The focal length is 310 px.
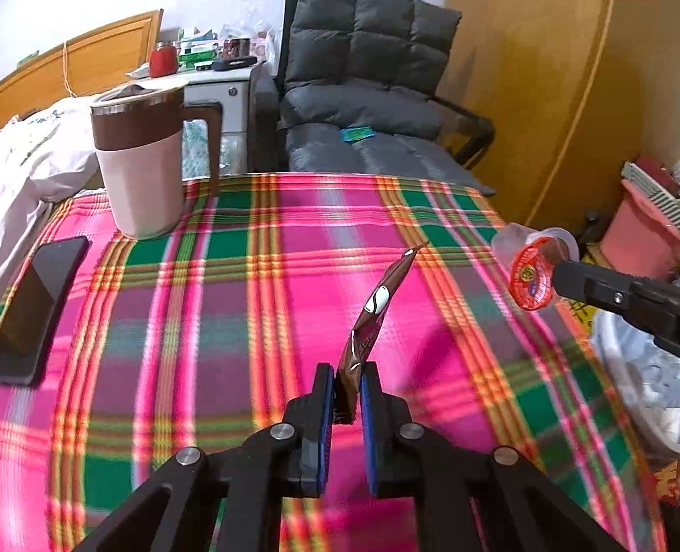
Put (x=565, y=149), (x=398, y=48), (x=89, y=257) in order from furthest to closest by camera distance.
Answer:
(x=398, y=48) → (x=565, y=149) → (x=89, y=257)

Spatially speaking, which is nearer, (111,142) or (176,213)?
(111,142)

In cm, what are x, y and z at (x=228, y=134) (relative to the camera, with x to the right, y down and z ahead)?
(-28.2, -36.0, 68.2)

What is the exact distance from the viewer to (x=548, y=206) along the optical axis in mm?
533

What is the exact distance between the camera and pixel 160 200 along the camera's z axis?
0.757ft

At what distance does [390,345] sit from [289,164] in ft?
1.527

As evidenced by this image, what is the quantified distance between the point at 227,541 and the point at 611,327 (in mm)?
372

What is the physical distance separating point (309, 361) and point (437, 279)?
0.135 metres

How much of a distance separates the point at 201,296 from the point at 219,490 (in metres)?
0.172

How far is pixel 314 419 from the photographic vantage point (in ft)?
0.271

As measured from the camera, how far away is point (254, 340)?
19.2 centimetres

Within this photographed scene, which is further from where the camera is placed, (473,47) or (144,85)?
(473,47)

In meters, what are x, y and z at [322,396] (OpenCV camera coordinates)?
(-0.006, 0.039, 0.094)

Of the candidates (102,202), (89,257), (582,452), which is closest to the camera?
(582,452)

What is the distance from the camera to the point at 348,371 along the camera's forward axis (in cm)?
11.3

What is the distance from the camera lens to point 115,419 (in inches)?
5.21

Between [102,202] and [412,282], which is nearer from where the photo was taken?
[412,282]

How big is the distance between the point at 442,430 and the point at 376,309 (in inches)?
3.95

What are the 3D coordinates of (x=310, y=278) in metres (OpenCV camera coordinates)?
(-0.023, 0.002, 0.238)

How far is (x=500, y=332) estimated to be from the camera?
222 millimetres

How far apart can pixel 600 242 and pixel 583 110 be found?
37.3 centimetres

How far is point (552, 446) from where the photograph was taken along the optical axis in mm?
151

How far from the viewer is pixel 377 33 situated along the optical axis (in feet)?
1.811
